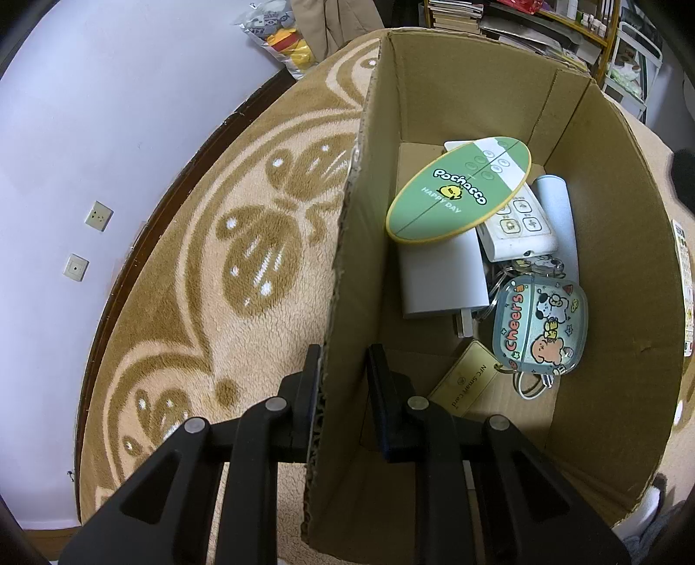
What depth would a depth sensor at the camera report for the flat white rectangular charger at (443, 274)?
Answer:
5.6 inches
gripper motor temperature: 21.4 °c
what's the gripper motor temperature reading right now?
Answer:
it's reading 21.4 °c.
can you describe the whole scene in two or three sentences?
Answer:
an open cardboard box sits on a brown and tan patterned fuzzy blanket or rug, with a black two-fingered gripper in front. inside the box are small things like a green and white oval, a white block, a pale cylinder and a case with cartoon characters. a plain pale wall with two outlets is on the left, and there are shelves with papers and other clutter at the back.
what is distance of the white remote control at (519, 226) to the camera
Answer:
5.0 inches
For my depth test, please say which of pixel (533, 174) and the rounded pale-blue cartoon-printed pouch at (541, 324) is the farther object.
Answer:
pixel (533, 174)
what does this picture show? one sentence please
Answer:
a black gripper reaching toward an open cardboard box with a handful of small items inside, including a green and white oval with a cartoon chick on it.
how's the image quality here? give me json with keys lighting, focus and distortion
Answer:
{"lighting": "indoor, fairly even", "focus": "mostly sharp", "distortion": "wide-angle, with curved lines near the edges"}
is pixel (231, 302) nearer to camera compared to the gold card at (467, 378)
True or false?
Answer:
false
